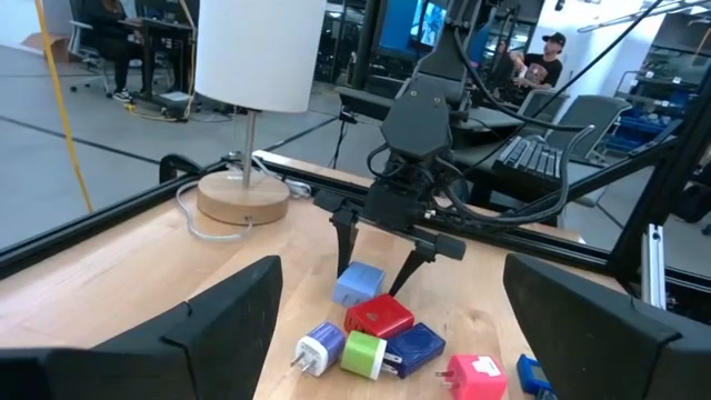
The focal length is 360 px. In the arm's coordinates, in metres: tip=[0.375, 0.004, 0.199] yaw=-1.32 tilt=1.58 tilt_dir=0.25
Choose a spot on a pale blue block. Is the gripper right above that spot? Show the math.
Pale blue block: pixel (359, 285)
Where the gripper would land: below the picture
Error right in the picture ~ 0.024 m
Error up in the picture ~ 0.249 m
Picture right, in the arm's axes = (cos(yaw), sin(yaw)) = (cos(-1.32), sin(-1.32)) = (0.248, -0.969)
Picture up, in the arm's axes = (-sin(yaw), cos(yaw)) = (0.969, 0.248)
Move = error right * picture right + error up * picture up = 0.024 * (0.248, -0.969) + 0.249 * (0.969, 0.248) = (0.247, 0.038) m
Target = tip + move = (0.375, 0.004) + (0.247, 0.038) = (0.622, 0.042) m
Distance to move = sqrt(0.247**2 + 0.038**2) = 0.250 m
Lined up (within 0.02 m)? 0.250 >= 0.02, so no
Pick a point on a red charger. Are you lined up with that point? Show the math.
Red charger: pixel (381, 318)
Where the gripper would land: below the picture
Error right in the picture ~ 0.046 m
Error up in the picture ~ 0.198 m
Picture right, in the arm's axes = (cos(yaw), sin(yaw)) = (cos(-1.32), sin(-1.32)) = (0.248, -0.969)
Picture up, in the arm's axes = (-sin(yaw), cos(yaw)) = (0.969, 0.248)
Move = error right * picture right + error up * picture up = 0.046 * (0.248, -0.969) + 0.198 * (0.969, 0.248) = (0.203, 0.005) m
Target = tip + move = (0.375, 0.004) + (0.203, 0.005) = (0.578, 0.009) m
Distance to move = sqrt(0.203**2 + 0.005**2) = 0.203 m
Lined up (within 0.02 m)? 0.203 >= 0.02, so no
